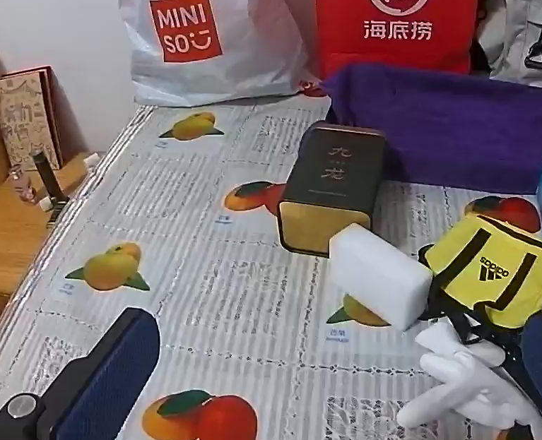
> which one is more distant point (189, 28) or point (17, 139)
point (17, 139)
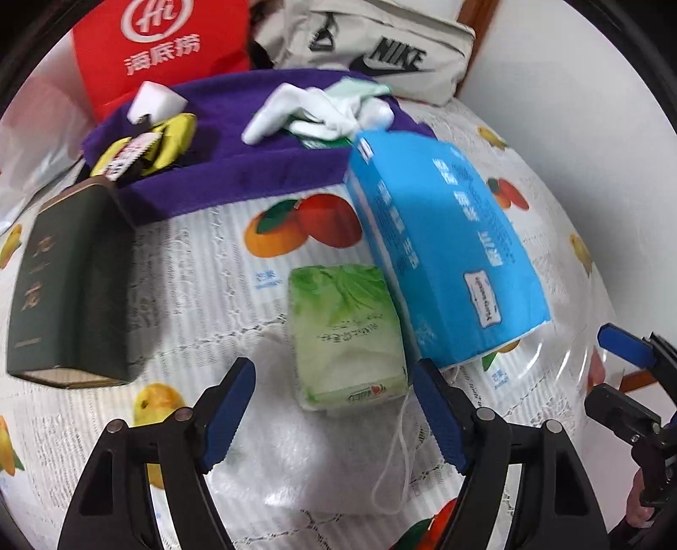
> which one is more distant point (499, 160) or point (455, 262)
point (499, 160)
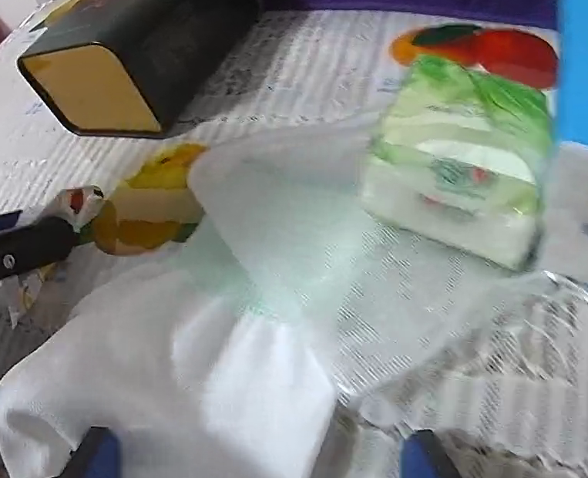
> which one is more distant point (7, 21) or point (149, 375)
point (7, 21)
